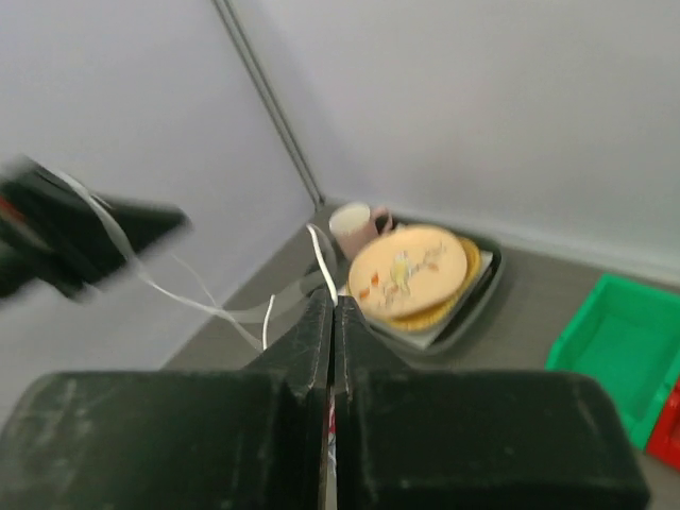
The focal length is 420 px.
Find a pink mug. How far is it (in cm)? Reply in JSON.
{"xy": [353, 222], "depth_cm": 81.1}
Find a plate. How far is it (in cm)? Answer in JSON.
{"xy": [411, 268], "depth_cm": 69.8}
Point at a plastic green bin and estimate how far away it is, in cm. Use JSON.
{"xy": [622, 339], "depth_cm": 55.9}
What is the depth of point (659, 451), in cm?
43.5
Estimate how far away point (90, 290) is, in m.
0.323
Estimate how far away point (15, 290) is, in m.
0.296
